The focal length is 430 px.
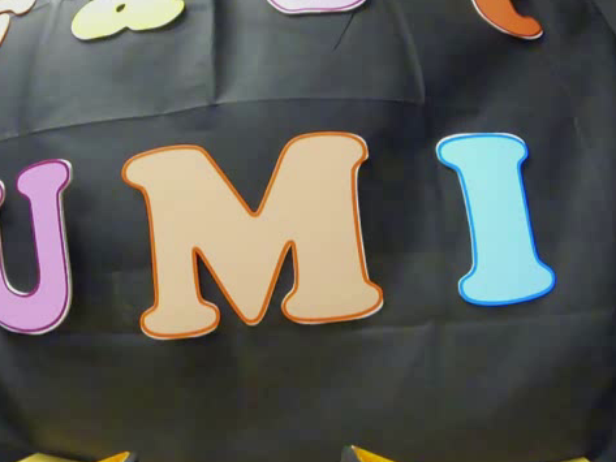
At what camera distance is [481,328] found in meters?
0.540

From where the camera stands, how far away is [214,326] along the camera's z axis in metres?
0.556

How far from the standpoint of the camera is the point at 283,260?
55.8 centimetres

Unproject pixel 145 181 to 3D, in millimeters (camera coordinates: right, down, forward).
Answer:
(-234, -87, 571)

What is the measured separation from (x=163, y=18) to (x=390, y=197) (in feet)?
1.677

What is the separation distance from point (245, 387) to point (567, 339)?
50.1 centimetres

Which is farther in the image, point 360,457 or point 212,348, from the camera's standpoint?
point 212,348

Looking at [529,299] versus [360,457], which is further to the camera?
[529,299]

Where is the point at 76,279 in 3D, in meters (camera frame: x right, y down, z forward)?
(-0.358, 0.078, 0.570)

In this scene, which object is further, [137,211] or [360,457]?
[137,211]

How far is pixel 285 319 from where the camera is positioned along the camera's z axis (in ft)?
1.823

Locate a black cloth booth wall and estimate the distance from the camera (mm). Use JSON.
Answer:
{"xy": [250, 404], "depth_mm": 555}

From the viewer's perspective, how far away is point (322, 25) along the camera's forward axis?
59.6 cm

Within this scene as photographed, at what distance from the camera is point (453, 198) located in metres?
0.562

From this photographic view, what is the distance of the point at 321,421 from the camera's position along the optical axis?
1.801 ft

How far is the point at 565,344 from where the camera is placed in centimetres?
52.9

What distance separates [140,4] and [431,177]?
0.612 m

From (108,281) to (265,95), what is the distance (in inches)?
15.52
